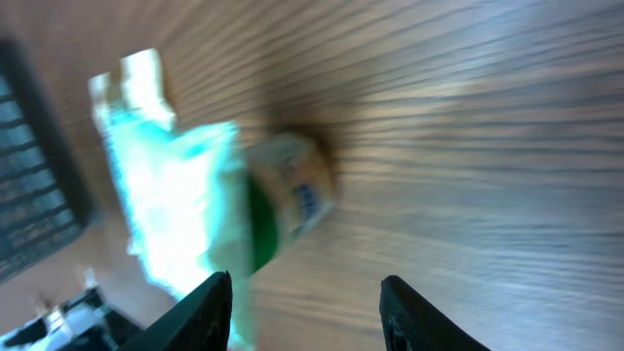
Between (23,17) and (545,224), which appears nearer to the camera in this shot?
(545,224)

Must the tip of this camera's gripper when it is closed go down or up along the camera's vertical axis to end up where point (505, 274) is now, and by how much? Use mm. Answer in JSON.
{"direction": "down", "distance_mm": 20}

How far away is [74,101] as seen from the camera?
0.451m

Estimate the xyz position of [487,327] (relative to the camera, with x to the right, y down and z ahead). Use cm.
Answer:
(10.7, 9.2, 18.8)

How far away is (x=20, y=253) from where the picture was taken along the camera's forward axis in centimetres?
49.2

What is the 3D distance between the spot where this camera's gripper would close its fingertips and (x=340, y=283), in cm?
16.8

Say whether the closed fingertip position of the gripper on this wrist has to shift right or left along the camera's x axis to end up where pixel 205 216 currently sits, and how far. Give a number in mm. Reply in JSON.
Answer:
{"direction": "left", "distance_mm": 40}

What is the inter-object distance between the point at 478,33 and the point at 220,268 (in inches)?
5.94

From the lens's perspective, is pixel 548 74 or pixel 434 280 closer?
pixel 548 74

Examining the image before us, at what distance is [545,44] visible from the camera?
0.411ft

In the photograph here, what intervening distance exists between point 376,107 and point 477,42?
0.189 feet

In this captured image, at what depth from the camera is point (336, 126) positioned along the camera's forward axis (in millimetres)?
199

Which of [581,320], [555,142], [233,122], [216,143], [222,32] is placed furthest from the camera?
[233,122]

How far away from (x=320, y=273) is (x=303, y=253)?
21 mm

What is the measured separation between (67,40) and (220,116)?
283mm

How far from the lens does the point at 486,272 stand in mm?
176

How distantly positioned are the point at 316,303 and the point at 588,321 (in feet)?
0.616

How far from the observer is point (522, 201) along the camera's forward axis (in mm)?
152

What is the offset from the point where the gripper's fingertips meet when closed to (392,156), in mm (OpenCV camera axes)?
(49, -45, 89)

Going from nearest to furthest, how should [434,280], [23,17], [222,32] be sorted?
[434,280]
[222,32]
[23,17]

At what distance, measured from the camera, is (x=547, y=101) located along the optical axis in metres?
0.132

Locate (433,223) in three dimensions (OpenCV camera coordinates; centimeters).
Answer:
(7.3, 2.9, 18.4)

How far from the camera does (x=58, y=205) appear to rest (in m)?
0.511

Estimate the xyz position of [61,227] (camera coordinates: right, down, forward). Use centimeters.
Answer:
(-40.9, 8.9, 51.8)

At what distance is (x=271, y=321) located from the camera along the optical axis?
0.344 metres

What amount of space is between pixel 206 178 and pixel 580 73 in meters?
0.149

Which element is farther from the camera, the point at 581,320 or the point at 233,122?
the point at 233,122
